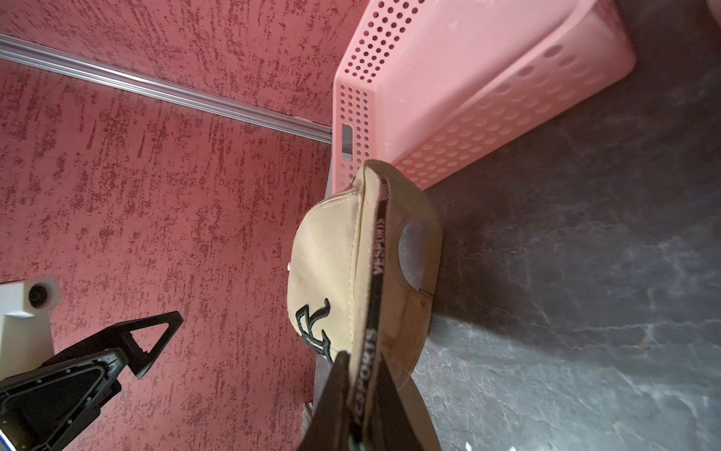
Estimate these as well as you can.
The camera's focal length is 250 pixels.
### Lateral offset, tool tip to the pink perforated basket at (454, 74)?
To be in line with the pink perforated basket, the fingertips should slide 11.3 centimetres to the right.

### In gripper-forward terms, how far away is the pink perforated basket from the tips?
The fingertips would draw even with the pink perforated basket after a forward move of 27.4 centimetres.

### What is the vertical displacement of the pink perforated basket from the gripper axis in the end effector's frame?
In the gripper's frame, the pink perforated basket sits relative to its pointing line, up or down, at 9.9 centimetres up.

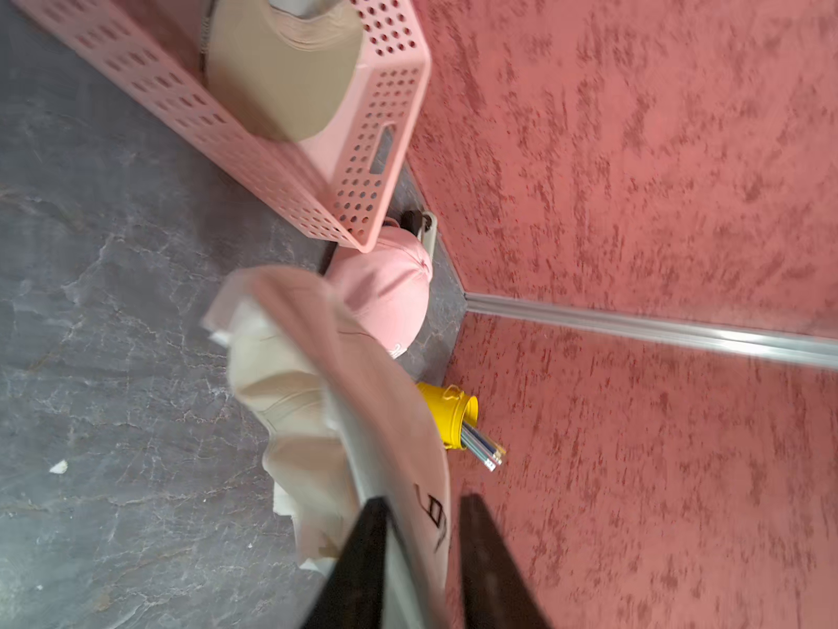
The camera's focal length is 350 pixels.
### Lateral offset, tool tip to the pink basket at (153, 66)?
To be in line with the pink basket, the fingertips should slide 15.8 centimetres to the left.

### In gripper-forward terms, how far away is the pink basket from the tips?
The fingertips would draw even with the pink basket after a forward move of 18.3 centimetres.

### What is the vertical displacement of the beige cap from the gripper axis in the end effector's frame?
In the gripper's frame, the beige cap sits relative to its pointing line, up or down, at 13.1 centimetres up.

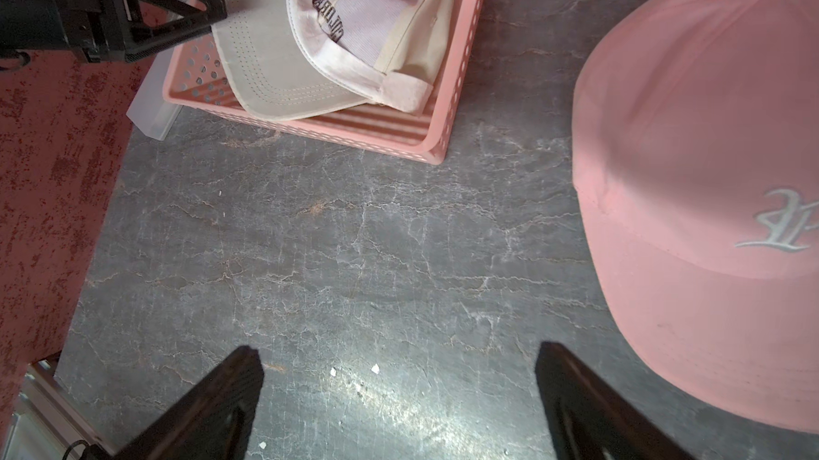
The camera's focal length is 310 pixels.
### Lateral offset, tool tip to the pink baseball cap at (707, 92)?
To be in line with the pink baseball cap, the fingertips should slide 16.3 centimetres to the right.

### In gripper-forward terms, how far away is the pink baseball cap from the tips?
The fingertips would draw even with the pink baseball cap after a forward move of 10.5 centimetres.

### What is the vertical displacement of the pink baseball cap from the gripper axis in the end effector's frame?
In the gripper's frame, the pink baseball cap sits relative to its pointing line, up or down, at 5.8 centimetres up.

